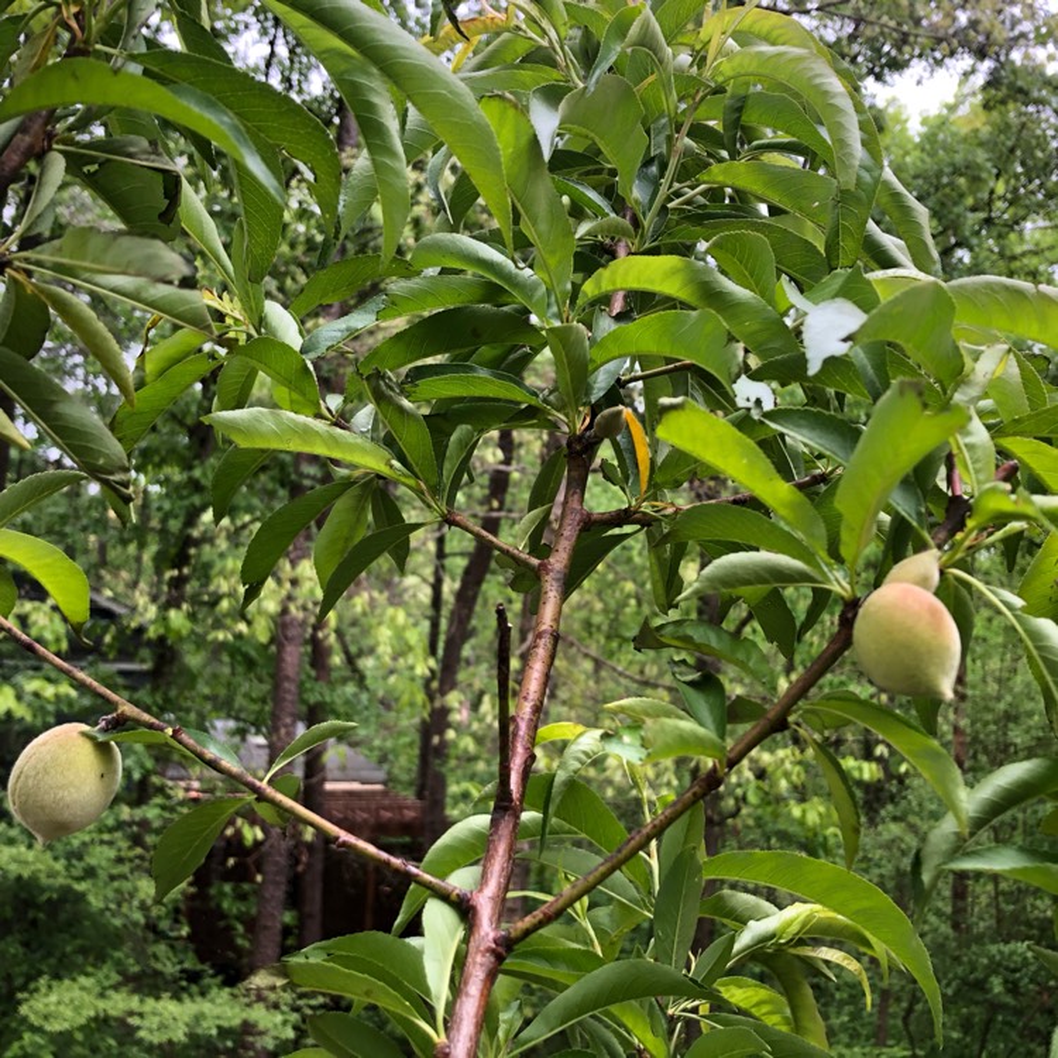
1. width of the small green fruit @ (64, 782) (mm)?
Just about 41 millimetres.
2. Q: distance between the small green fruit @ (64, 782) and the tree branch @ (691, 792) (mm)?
261 millimetres or so.
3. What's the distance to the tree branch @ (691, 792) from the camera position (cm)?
About 62.5 centimetres.
